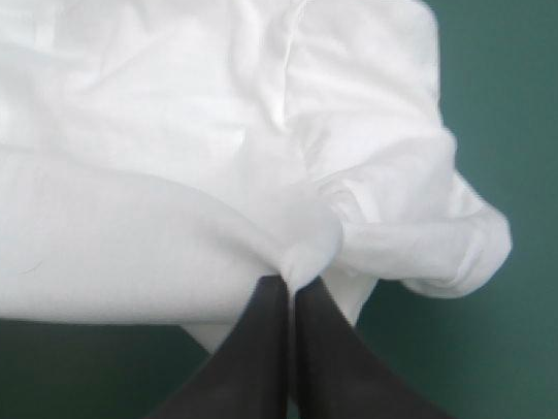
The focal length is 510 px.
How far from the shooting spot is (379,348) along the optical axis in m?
0.259

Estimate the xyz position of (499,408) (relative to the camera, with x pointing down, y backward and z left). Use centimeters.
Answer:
(9.2, -24.4, -10.2)

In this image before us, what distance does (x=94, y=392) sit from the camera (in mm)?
281

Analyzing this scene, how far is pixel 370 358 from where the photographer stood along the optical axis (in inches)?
3.31

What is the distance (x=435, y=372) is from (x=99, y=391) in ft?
0.572

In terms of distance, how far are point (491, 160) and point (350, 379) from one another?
211mm

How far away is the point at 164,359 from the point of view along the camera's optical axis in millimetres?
275

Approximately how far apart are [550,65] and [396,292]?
0.458ft

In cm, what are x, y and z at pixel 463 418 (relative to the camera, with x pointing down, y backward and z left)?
(9.8, -24.7, -8.6)

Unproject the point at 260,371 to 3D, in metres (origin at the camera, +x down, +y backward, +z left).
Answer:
(0.025, -0.081, 0.003)

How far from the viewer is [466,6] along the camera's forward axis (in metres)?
0.272

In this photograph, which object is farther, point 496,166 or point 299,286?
point 496,166

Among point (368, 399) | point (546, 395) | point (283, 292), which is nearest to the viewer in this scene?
point (368, 399)

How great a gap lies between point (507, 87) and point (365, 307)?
0.135 metres

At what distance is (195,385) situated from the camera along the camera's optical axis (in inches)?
3.05

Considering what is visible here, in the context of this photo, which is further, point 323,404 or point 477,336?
point 477,336

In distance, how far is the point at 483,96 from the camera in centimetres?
26.3

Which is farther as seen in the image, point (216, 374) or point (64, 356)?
point (64, 356)

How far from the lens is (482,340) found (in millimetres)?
249

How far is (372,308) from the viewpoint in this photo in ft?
0.860

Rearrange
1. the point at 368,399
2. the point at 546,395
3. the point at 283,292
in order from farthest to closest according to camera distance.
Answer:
the point at 546,395 > the point at 283,292 > the point at 368,399

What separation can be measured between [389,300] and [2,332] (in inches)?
8.47

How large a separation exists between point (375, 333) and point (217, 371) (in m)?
0.192
